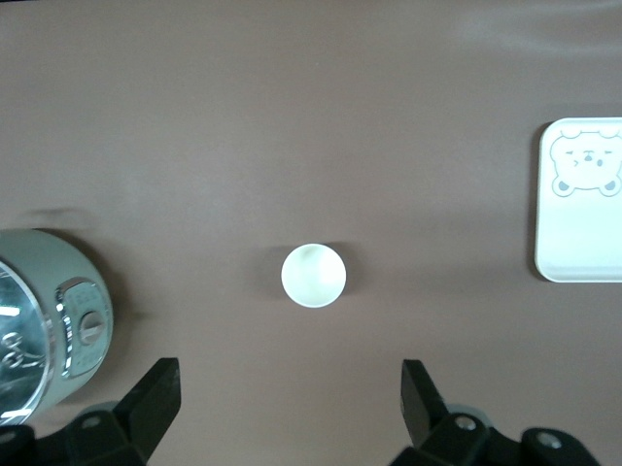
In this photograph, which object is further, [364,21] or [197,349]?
[197,349]

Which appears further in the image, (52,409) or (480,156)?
(52,409)

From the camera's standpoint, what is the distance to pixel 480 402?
21.33 inches

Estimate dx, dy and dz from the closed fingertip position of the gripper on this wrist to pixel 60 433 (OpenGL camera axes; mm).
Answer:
(-62, 6, 58)

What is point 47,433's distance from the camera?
1.874ft

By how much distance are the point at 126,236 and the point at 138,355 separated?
178 mm

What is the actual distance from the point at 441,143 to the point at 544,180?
0.15 metres

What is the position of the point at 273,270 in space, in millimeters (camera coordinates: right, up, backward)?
(-58, -47, -538)

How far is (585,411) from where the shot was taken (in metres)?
0.54

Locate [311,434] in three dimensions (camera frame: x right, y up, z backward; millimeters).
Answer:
(-4, -292, -555)

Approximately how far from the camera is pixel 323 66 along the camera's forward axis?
0.51 metres

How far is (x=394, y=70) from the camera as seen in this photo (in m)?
0.51

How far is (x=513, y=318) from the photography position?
0.53 meters

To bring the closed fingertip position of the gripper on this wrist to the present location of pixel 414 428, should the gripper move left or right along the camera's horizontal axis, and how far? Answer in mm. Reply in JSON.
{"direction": "right", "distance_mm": 44}

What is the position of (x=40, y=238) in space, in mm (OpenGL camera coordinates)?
(-359, -1, -490)

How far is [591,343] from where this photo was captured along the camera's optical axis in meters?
0.53

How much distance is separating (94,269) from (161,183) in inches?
5.89

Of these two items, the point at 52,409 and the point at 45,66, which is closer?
the point at 45,66

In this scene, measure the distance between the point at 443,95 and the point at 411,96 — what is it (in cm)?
4.3

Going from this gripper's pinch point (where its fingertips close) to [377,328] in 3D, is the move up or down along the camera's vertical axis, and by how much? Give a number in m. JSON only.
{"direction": "down", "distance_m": 0.069}

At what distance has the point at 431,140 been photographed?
0.52 metres

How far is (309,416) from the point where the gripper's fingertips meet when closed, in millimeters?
438

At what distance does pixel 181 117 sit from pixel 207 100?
44 mm

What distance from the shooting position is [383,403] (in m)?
0.55

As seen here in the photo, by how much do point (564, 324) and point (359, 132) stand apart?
397 mm
